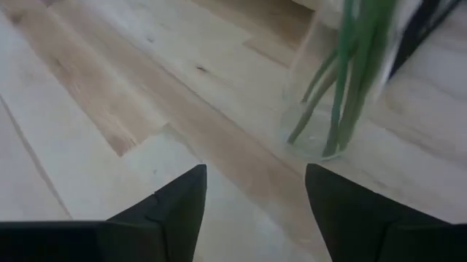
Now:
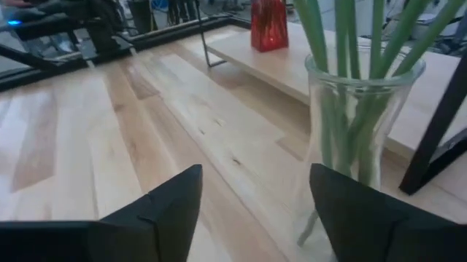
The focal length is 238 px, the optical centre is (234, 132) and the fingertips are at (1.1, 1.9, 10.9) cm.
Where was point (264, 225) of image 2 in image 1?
[248, 131]
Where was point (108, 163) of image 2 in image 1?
[26, 88]
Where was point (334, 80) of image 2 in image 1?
out of view
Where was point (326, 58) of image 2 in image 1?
out of view
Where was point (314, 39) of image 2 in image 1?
out of view
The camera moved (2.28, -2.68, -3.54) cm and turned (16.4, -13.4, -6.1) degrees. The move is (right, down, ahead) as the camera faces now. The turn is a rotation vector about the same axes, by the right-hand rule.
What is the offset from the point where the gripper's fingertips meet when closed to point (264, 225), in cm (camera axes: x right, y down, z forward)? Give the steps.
Match in image 1: (248, 131)
Lens distortion: small
Corrected for the turn = (248, 131) rotated by (-16.4, 13.4, 6.1) degrees = (304, 208)
Shift in x = 304 - 264 = 40 px
Pixels from centre = 304 - 234 = 70 px
Depth = (focal length * move right - pixels from centre * move ahead) / shift = (238 * 2.28 - 70 * (-3.54)) / 40 = (542.64 - (-247.8)) / 40 = 790.44 / 40 = 19.8 cm
Right of the camera: about 2.5 cm
Down from the camera: about 7.9 cm
Offset = (right, down, depth) - fingertips = (2.5, 7.9, 19.8) - (1.1, 1.9, 10.9) = (1.4, 6.0, 8.9) cm
Between the fingers? no
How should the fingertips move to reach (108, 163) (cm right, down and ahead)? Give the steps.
Match in image 1: (26, 88)
Lens distortion: small
Corrected for the turn = (26, 88) rotated by (-16.4, 13.4, 6.1) degrees = (113, 143)
Shift in y = 143 - 163 = -20 px
Pixels from centre = 143 - 132 = 11 px
Depth = (focal length * move down - pixels from centre * move ahead) / shift = (238 * (-2.68) - 11 * (-3.54)) / (-20) = (-637.84 - (-38.94)) / (-20) = -598.9 / (-20) = 29.9 cm
Right of the camera = (x - centre x) * depth / focal length = (108 - 234) * 29.9 / 238 = -15.8 cm
Down from the camera = (y - centre y) * depth / focal length = (163 - 132) * 29.9 / 238 = 3.9 cm
Offset = (right, down, depth) - fingertips = (-15.8, 3.9, 29.9) - (1.1, 1.9, 10.9) = (-16.9, 2.0, 19.0) cm
Between the fingers? no
